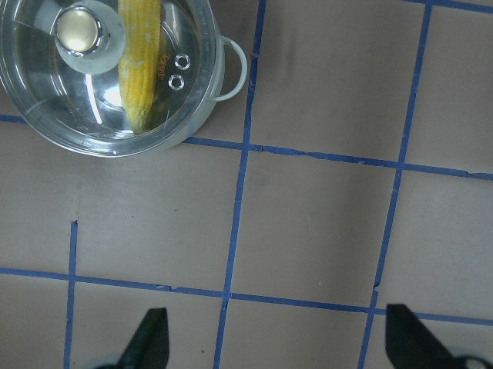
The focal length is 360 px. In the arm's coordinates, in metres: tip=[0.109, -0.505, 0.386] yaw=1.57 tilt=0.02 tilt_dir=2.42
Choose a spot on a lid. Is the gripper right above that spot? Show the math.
Lid: at (62, 48)
Where the gripper would land: (252, 199)
Error right in the picture ≈ -0.175 m
Error up in the picture ≈ 0.171 m
Picture right, in the arm's axes = (cos(yaw), sin(yaw)) = (cos(1.57), sin(1.57)) = (0.001, 1.000)
Picture up, in the arm's axes = (-sin(yaw), cos(yaw)) = (-1.000, 0.001)
Move = error right * picture right + error up * picture up = -0.175 * (0.001, 1.000) + 0.171 * (-1.000, 0.001) = (-0.171, -0.175) m
Goal = tip + move = (0.109, -0.505) + (-0.171, -0.175) = (-0.062, -0.680) m
Distance to move = sqrt((-0.171)^2 + (-0.175)^2) = 0.245 m
Lined up (within 0.02 m)? 0.245 >= 0.02, so no
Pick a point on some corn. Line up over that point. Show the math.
Corn: at (141, 14)
Where the gripper would land: (252, 199)
Error right in the picture ≈ -0.125 m
Error up in the picture ≈ 0.232 m
Picture right, in the arm's axes = (cos(yaw), sin(yaw)) = (cos(1.57), sin(1.57)) = (0.001, 1.000)
Picture up, in the arm's axes = (-sin(yaw), cos(yaw)) = (-1.000, 0.001)
Move = error right * picture right + error up * picture up = -0.125 * (0.001, 1.000) + 0.232 * (-1.000, 0.001) = (-0.232, -0.125) m
Goal = tip + move = (0.109, -0.505) + (-0.232, -0.125) = (-0.123, -0.630) m
Distance to move = sqrt((-0.232)^2 + (-0.125)^2) = 0.264 m
Lined up before moving (within 0.02 m)? 0.264 >= 0.02, so no
